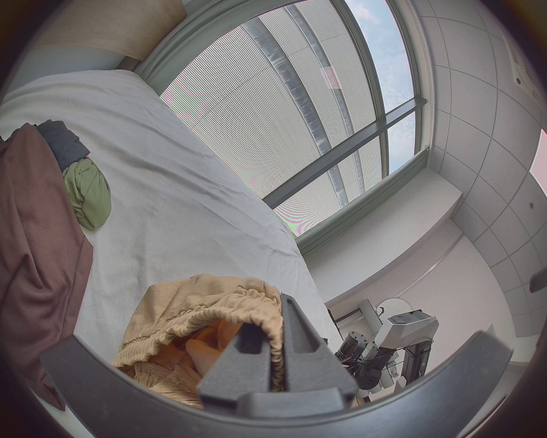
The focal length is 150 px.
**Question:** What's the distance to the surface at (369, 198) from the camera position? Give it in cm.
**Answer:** Somewhere near 176.2 centimeters.

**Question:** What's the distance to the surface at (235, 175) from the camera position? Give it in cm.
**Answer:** Somewhere near 110.7 centimeters.

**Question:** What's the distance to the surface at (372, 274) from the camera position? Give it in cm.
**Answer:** Somewhere near 157.5 centimeters.

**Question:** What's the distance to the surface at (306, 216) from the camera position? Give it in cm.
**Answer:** Somewhere near 181.0 centimeters.

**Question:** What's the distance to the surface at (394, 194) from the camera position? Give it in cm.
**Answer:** Somewhere near 186.7 centimeters.

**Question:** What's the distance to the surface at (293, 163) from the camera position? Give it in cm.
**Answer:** Somewhere near 142.5 centimeters.

